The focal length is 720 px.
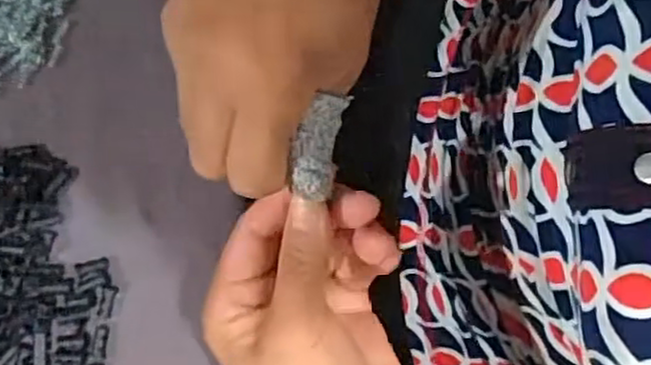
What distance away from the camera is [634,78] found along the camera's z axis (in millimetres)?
249

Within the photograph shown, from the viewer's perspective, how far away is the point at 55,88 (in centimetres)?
38.3

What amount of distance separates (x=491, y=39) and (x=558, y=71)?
0.10 meters

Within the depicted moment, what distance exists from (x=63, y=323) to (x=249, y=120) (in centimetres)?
18.7

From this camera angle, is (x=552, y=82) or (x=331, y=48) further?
(x=552, y=82)

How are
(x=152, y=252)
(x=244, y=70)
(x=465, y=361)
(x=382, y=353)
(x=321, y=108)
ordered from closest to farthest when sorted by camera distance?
1. (x=244, y=70)
2. (x=321, y=108)
3. (x=382, y=353)
4. (x=152, y=252)
5. (x=465, y=361)

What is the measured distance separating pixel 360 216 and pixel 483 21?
0.631 ft

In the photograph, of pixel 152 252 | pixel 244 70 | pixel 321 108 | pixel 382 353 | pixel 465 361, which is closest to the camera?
pixel 244 70

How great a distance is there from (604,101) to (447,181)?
16.2cm

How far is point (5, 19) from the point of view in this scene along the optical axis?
377 mm

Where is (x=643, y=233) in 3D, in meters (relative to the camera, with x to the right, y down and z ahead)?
(0.106, 0.017, 0.241)

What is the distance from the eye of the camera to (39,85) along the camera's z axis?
0.38m

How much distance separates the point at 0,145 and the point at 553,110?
0.931ft

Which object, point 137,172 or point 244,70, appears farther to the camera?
point 137,172

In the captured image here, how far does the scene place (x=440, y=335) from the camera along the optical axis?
43.9 cm

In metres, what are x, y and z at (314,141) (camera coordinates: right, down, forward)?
(-0.004, -0.016, 0.270)

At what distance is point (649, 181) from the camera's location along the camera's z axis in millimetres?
241

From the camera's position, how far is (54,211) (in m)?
0.38

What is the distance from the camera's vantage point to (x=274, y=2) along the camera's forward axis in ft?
0.80

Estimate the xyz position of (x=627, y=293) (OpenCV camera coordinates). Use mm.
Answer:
(101, 37, 242)

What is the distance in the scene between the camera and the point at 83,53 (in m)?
0.38

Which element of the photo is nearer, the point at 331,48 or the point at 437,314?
the point at 331,48

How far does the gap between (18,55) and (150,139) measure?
0.276ft
